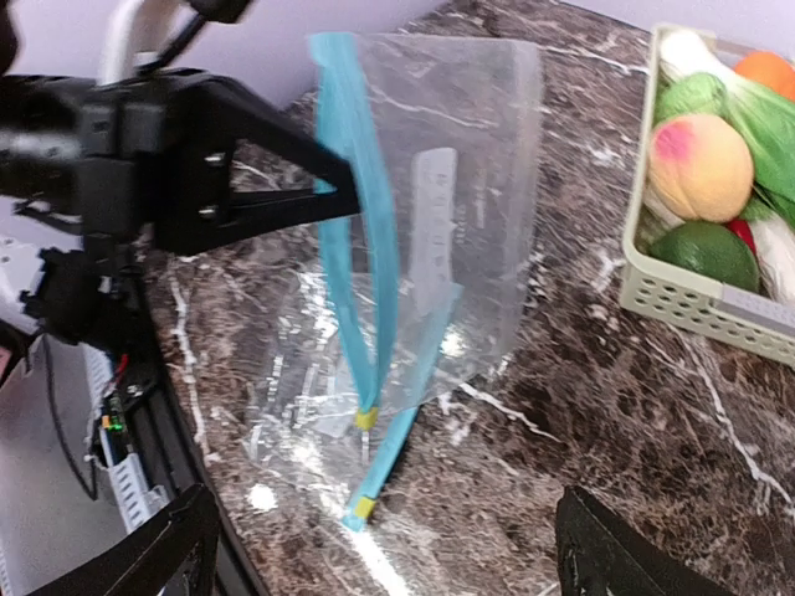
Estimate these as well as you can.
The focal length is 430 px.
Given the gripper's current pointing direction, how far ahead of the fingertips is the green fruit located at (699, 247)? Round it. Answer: ~0.15 m.
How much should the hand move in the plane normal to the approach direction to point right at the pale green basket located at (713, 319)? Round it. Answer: Right 0.21 m; down 0.02 m.
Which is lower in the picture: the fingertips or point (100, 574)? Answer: Point (100, 574).
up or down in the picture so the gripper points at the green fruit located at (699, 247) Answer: Up.
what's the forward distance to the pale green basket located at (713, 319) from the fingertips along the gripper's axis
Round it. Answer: ~0.13 m.
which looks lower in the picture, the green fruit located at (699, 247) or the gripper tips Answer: The gripper tips.
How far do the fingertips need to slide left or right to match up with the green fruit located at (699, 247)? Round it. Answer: Right 0.19 m.
